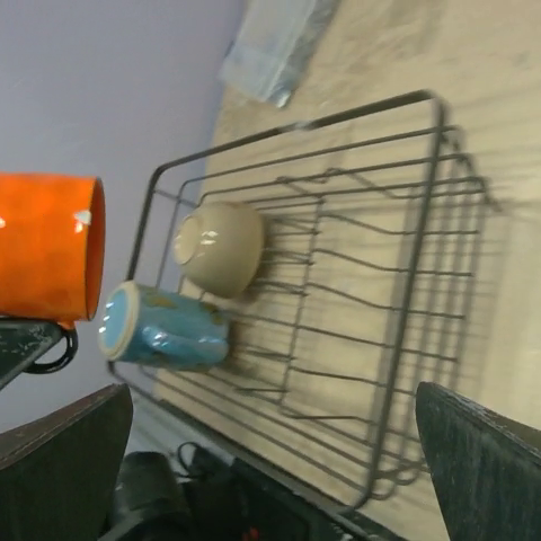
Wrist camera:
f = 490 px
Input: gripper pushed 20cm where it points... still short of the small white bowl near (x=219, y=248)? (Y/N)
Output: Y.
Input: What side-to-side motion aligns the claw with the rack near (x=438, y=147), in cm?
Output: Roughly 10cm right for the rack near (x=438, y=147).
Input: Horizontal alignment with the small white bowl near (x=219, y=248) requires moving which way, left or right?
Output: Going by the photo, left.
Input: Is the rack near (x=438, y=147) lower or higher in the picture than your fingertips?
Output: The rack near (x=438, y=147) is higher in the picture.
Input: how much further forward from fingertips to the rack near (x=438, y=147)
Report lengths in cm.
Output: 17cm along the approach axis.
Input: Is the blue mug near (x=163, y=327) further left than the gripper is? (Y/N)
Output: Y.
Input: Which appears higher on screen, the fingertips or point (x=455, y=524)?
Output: In the frame, the fingertips appear higher than point (x=455, y=524).
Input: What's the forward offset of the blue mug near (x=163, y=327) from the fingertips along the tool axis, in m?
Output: Roughly 0.25m ahead of the tips.
